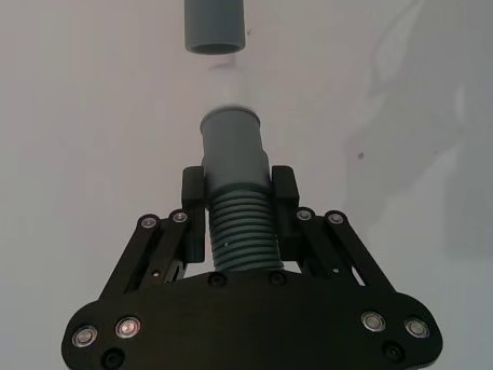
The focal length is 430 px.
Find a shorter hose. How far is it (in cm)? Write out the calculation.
Pixel: (242, 222)
Opposite edges: (206, 194), (269, 186)
Apparent size = √((269 - 206)² + (194 - 186)²) = 64 px
Physical size ≈ 2.4 cm
Depth = focal length · physical size / apparent size = 430 · 2.4 / 64 = 16.1 cm
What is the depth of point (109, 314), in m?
0.115
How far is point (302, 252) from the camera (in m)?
0.147
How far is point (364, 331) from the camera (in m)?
0.105
